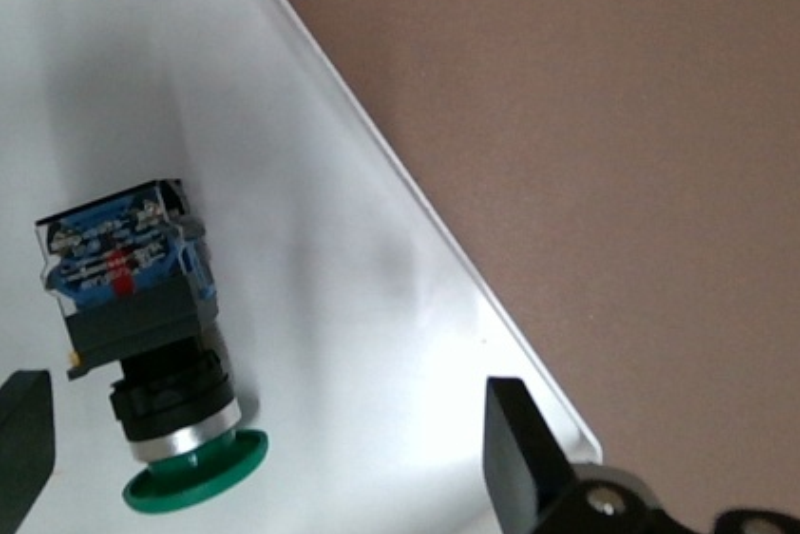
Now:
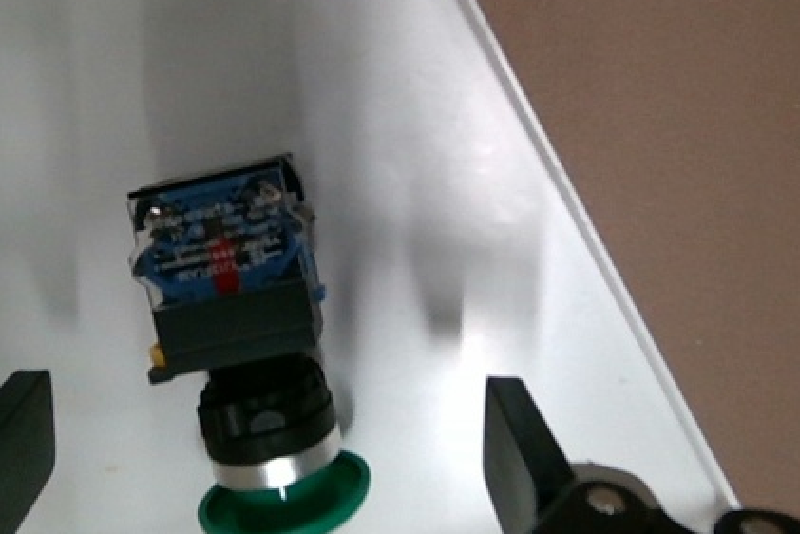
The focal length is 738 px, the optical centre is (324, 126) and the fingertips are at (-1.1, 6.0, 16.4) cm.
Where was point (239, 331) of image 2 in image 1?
[136, 325]
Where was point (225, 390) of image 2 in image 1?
[131, 377]
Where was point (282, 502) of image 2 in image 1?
[192, 467]
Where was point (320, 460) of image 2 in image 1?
[219, 427]
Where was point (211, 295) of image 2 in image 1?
[111, 298]
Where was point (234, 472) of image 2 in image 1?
[147, 445]
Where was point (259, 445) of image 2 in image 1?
[163, 420]
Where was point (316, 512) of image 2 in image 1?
[220, 468]
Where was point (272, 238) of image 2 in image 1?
[156, 245]
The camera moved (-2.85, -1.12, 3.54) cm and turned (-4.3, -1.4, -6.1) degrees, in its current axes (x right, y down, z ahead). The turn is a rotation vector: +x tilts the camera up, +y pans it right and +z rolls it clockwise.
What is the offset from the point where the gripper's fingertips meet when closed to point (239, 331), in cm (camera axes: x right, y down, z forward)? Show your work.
In image 1: (136, 325)
Lens distortion: small
With the camera's turn undone = (136, 325) rotated by (4.3, 1.4, 6.1) degrees = (141, 246)
Disparity in x = 141 - 239 = -98 px
Pixels from centre = 141 - 324 = -183 px
Depth = (focal length * move right - pixels from centre * move ahead) / disparity = (738 * (-2.85) - (-183) * 3.54) / (-98) = (-2103.3 - (-647.82)) / (-98) = -1455.48 / (-98) = 14.9 cm
Right of the camera = (x - centre x) * depth / focal length = (239 - 324) * 14.9 / 738 = -1.7 cm
Down from the camera = (y - centre y) * depth / focal length = (331 - 126) * 14.9 / 738 = 4.1 cm
From the fingertips = (right, down, depth) - fingertips = (-1.7, 4.1, 14.9) - (-1.1, 6.0, 16.4) = (-0.6, -1.9, -1.5) cm
Would closing now pinch that exact spot? no
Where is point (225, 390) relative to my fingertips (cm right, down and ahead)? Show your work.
In image 1: (131, 377)
Lens distortion: small
With the camera's turn undone = (131, 377) rotated by (4.3, 1.4, 6.1) degrees = (132, 295)
Disparity in y = 295 - 390 = -95 px
Pixels from centre = 295 - 126 = 169 px
Depth = (focal length * move down - pixels from centre * move ahead) / disparity = (738 * (-1.12) - 169 * 3.54) / (-95) = (-826.56 - 598.26) / (-95) = -1424.82 / (-95) = 15.0 cm
Right of the camera = (x - centre x) * depth / focal length = (225 - 324) * 15.0 / 738 = -2.0 cm
Down from the camera = (y - centre y) * depth / focal length = (390 - 126) * 15.0 / 738 = 5.4 cm
From the fingertips = (right, down, depth) - fingertips = (-2.0, 5.4, 15.0) - (-1.1, 6.0, 16.4) = (-0.9, -0.6, -1.4) cm
Would closing now pinch that exact spot? yes
